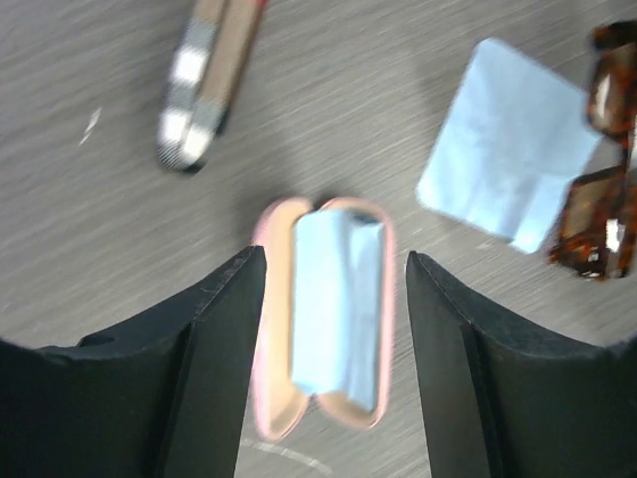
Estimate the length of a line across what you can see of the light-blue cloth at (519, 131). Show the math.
True size ≈ 13.7 cm
Endpoints: (476, 226), (548, 69)
Size in the image = √((548 − 476)² + (226 − 69)²) = 173 px
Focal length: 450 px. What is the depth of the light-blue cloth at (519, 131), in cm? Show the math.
Distance = focal length × true size / size in the image = 450 × 13.7 / 173 = 35.6 cm
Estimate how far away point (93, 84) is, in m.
0.275
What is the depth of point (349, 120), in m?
0.317
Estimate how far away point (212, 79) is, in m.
0.234
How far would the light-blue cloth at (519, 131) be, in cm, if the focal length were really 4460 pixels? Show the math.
Distance = focal length × true size / size in the image = 4460 × 13.7 / 173 = 353.2 cm
